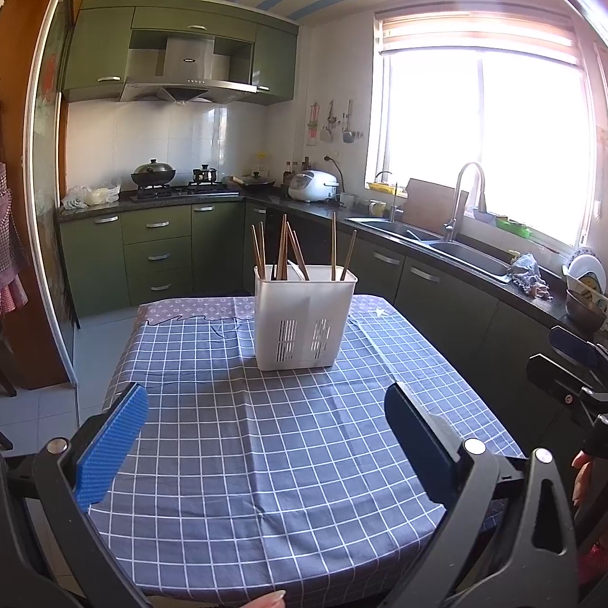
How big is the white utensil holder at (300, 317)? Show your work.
True size ≈ 13.9 cm
Edge pixels: (254, 318), (347, 317)
Size in pixels = √((347 - 254)² + (318 - 317)²) = 93 px
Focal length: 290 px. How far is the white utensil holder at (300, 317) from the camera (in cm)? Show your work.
Depth = focal length × true size / size in pixels = 290 × 13.9 / 93 = 43.3 cm
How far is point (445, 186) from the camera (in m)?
1.237
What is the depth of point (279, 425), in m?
0.355
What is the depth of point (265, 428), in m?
0.351
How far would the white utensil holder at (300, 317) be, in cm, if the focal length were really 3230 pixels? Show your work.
Depth = focal length × true size / size in pixels = 3230 × 13.9 / 93 = 482.8 cm
